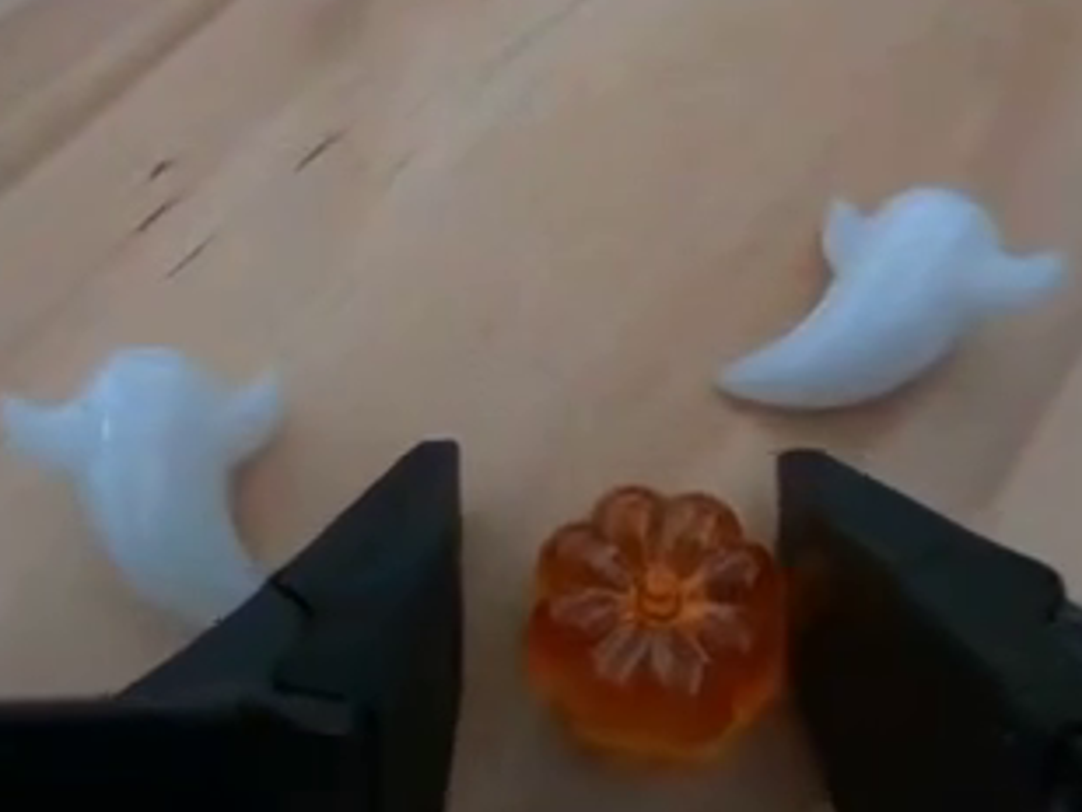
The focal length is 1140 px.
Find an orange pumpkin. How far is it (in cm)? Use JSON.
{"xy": [653, 628], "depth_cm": 9.3}
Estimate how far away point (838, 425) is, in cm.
10.9
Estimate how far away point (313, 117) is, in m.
0.129
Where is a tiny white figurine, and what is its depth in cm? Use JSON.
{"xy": [926, 278], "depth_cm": 10.9}
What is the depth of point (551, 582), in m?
0.097
